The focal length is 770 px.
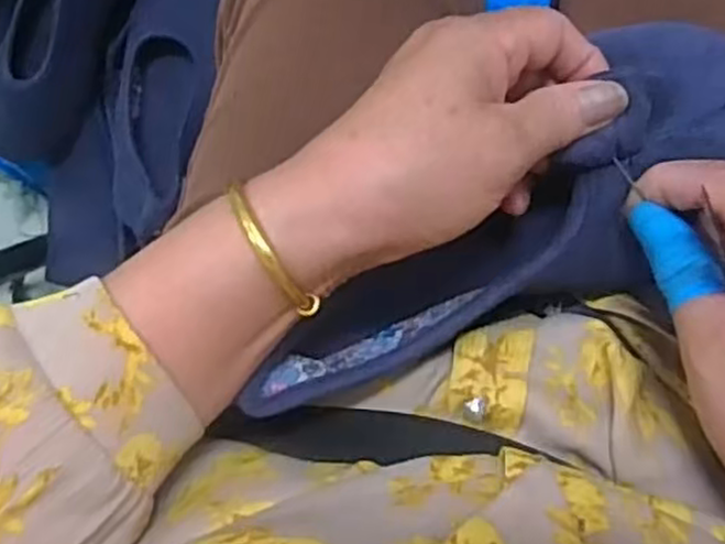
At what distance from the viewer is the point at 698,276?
267 millimetres

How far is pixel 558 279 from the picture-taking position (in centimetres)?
30.0

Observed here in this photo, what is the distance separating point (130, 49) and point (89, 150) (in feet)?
0.352

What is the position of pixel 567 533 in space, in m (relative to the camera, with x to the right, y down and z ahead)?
(0.050, 0.060, 0.200)

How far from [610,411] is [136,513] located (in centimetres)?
16.5

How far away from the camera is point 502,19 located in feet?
0.842

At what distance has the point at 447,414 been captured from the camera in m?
0.305

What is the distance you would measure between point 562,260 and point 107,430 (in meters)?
0.164

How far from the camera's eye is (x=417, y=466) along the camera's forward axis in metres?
0.243

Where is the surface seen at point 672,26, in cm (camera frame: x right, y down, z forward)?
(12.5, -9.9, 28.9)

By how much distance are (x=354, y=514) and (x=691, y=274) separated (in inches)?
5.55

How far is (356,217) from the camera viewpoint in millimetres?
242

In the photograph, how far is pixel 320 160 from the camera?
247 mm

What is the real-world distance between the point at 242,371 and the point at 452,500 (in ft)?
0.280

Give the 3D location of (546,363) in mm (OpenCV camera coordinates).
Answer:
(72, 32, 306)

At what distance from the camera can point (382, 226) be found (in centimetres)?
24.5

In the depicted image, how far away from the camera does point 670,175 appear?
268mm
